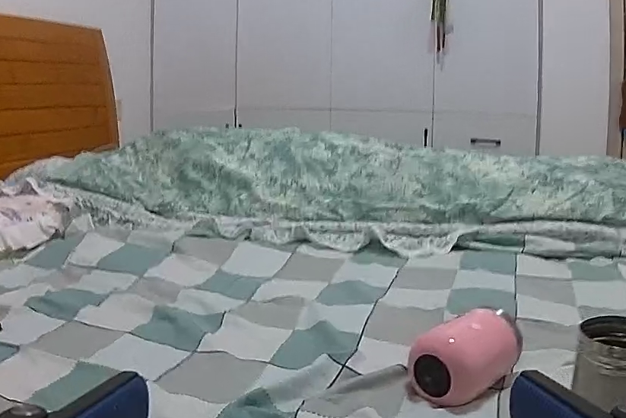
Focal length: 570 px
With the pink cup as the reference, the steel tumbler lies to the right in the picture.
depth from camera, the steel tumbler vs the pink cup: closer
